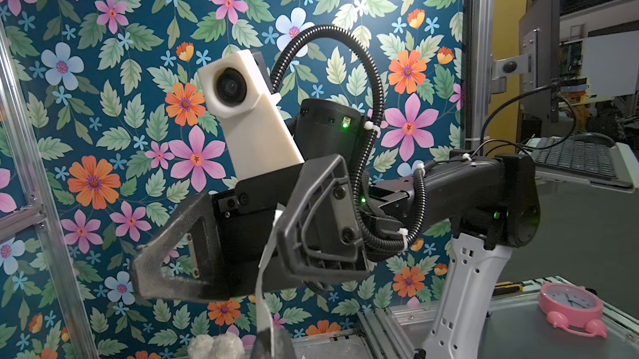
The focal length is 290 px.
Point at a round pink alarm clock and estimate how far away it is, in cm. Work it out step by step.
Position in the image: (573, 306)
Endpoints: (569, 332), (578, 286)
Size in the image = √((578 - 569)² + (332 - 286)²) = 47 px
Physical size ≈ 11.6 cm
Distance = focal length × physical size / size in the image = 290 × 11.6 / 47 = 71.6 cm
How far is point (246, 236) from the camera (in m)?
0.187
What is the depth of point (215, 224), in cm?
19.0
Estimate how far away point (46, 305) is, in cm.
66.5
